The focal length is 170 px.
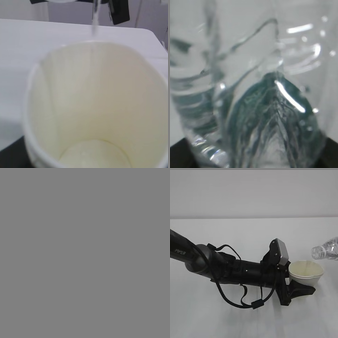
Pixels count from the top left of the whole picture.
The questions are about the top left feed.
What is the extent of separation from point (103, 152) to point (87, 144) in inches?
0.62

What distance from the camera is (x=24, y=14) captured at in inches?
37.18

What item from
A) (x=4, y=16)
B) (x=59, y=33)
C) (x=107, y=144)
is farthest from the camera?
(x=4, y=16)

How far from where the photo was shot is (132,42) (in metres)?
0.40

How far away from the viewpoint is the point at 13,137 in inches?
7.51

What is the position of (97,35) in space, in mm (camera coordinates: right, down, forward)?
(35, -122, 426)

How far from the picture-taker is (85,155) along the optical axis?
0.15 m

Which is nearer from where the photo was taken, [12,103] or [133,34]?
[12,103]

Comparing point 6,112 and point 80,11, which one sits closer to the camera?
point 6,112

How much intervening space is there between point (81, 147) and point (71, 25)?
15.17 inches

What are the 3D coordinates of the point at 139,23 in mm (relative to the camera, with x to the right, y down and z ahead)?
(498, -546, 1519)

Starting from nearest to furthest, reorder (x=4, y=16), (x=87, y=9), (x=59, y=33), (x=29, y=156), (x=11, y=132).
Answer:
1. (x=29, y=156)
2. (x=11, y=132)
3. (x=59, y=33)
4. (x=4, y=16)
5. (x=87, y=9)

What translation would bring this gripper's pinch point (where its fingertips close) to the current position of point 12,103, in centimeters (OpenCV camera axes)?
(-10.1, -0.2, 10.9)

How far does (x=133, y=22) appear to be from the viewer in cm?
150.3

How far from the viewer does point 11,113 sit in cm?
21.6

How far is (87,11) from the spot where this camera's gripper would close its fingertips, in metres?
1.42

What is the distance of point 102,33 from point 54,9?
1.06 metres

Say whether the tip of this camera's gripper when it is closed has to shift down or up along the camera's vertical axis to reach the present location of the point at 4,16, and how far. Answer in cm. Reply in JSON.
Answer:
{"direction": "up", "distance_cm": 32.7}

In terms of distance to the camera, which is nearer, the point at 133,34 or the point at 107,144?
the point at 107,144

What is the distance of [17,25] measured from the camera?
17.71 inches

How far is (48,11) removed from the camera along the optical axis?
53.11 inches

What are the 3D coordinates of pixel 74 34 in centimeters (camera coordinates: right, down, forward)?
(-2.5, -12.2, 42.3)

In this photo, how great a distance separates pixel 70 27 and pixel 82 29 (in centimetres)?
3.2

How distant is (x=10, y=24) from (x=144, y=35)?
0.35 metres

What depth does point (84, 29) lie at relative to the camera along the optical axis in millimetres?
452

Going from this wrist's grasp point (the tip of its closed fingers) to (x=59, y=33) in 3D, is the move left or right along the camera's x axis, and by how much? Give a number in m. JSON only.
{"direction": "left", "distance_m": 0.069}

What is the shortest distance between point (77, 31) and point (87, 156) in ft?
1.15
